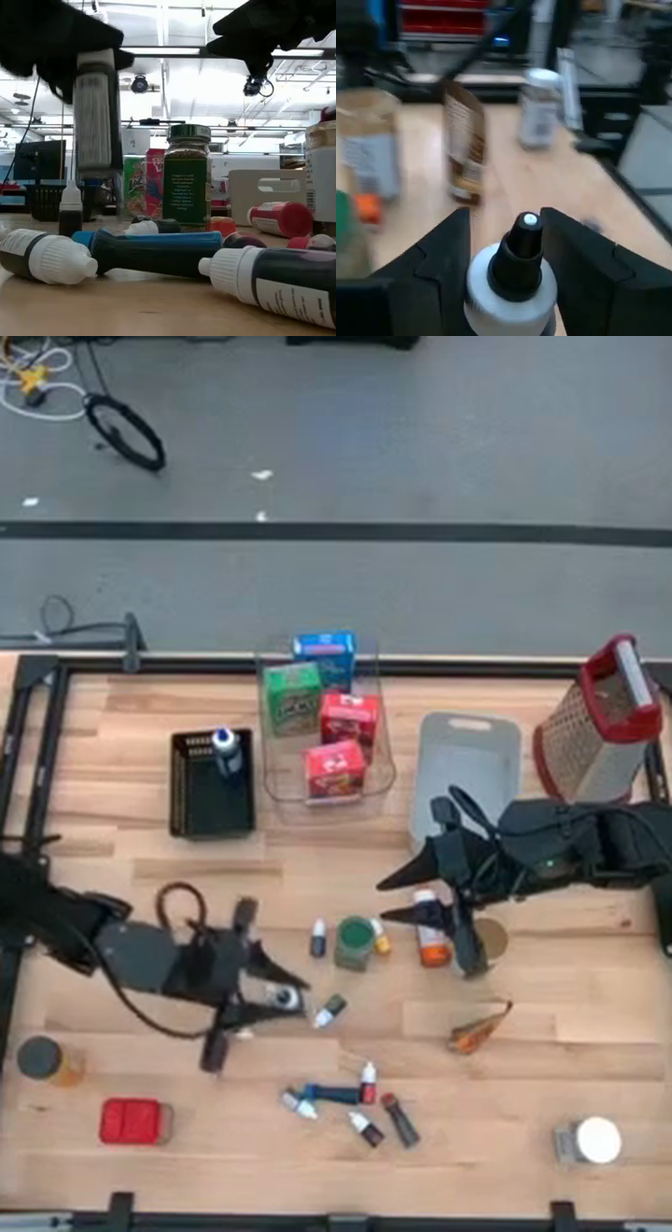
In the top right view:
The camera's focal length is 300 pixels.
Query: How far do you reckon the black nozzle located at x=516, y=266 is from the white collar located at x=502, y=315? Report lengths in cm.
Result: Around 1.4 cm.
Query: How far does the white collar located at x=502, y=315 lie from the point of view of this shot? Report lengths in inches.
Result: Around 3.1 in.
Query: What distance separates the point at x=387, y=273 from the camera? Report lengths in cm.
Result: Around 6.0 cm.
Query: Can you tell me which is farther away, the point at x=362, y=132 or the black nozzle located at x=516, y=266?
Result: The point at x=362, y=132.
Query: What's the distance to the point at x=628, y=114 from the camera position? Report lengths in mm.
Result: Around 664 mm.
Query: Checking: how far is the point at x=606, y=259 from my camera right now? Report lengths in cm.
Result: Around 6.9 cm.
